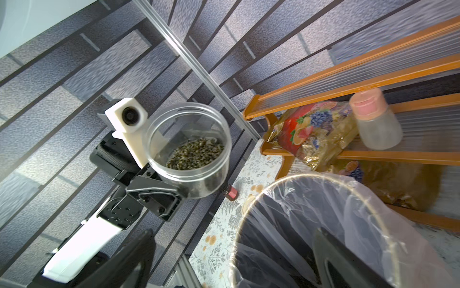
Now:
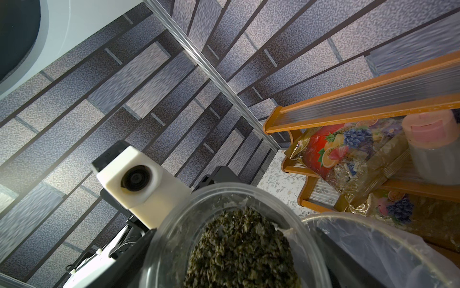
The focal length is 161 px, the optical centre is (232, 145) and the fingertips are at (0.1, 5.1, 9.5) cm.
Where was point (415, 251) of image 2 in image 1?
[348, 187]
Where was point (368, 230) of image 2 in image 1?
[321, 180]
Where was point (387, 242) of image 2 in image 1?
[333, 186]
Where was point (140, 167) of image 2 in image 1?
[132, 108]
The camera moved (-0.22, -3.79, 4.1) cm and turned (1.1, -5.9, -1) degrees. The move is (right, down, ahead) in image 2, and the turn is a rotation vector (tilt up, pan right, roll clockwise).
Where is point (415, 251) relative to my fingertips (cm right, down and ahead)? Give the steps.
Same point in image 1: (348, 187)
Lens distortion: small
With the camera's turn undone = (348, 187) rotated by (-1.1, 5.9, 1) degrees = (375, 196)
Shift in y = 196 - 251 = -55 px
Pixels from centre = 196 - 145 = 51 px
Depth = (focal length * move down - pixels from centre * move ahead) / shift = (161 * (-3.79) - 51 * 4.1) / (-55) = (-610.19 - 209.1) / (-55) = -819.29 / (-55) = 14.9 cm
Right of the camera ~ 17.0 cm
Down from the camera ~ 9.2 cm
From the fingertips = (right, down, depth) - fingertips = (17.0, 9.2, 14.9) - (0.1, 5.1, 9.5) = (16.9, 4.1, 5.4) cm
Between the fingers? no
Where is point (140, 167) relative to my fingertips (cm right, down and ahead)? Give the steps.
Same point in image 1: (132, 108)
Lens distortion: small, but non-square pixels can throw off triangulation
Estimated depth ~ 11.7 cm
Right of the camera = (x - centre x) * depth / focal length = (140 - 232) * 11.7 / 161 = -6.7 cm
Down from the camera = (y - centre y) * depth / focal length = (167 - 145) * 11.7 / 161 = 1.6 cm
From the fingertips = (right, down, depth) - fingertips = (-6.7, 1.6, 11.7) - (0.1, 5.1, 9.5) = (-6.8, -3.5, 2.2) cm
Between the fingers? no
